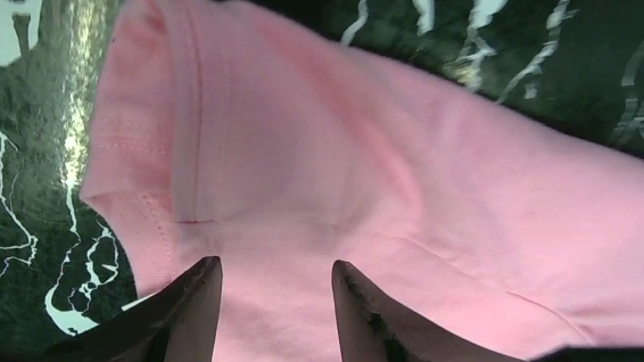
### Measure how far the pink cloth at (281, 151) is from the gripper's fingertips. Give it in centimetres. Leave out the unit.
4.1

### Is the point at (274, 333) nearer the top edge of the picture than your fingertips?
no

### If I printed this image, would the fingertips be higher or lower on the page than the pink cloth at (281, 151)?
lower

